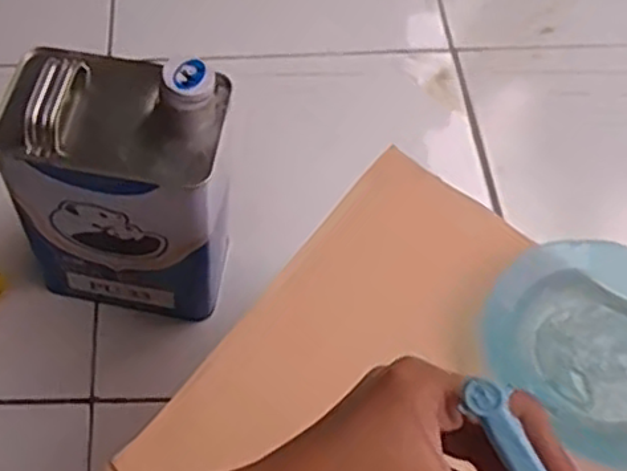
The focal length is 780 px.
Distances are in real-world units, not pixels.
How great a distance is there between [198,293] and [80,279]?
10.6 cm

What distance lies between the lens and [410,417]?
0.934 feet

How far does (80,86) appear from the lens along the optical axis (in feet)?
1.838

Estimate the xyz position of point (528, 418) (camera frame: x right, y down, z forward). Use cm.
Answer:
(7.2, 6.3, 29.9)

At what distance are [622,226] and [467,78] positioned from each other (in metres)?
0.226

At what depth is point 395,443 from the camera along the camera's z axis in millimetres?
278

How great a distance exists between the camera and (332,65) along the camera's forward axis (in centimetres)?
91.9

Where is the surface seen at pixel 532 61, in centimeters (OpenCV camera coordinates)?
(24.8, -20.6, 95.6)

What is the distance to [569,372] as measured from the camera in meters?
0.479

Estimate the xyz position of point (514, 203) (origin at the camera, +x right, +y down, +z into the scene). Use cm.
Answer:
(20.7, -3.8, 88.3)

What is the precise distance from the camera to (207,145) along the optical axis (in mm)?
563

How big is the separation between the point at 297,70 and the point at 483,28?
0.237 metres

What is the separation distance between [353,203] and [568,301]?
0.442 ft

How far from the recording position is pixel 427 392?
0.957 feet

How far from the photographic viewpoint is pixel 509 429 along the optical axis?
11.39 inches

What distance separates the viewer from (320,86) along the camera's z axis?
0.922 metres

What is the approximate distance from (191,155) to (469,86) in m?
0.477
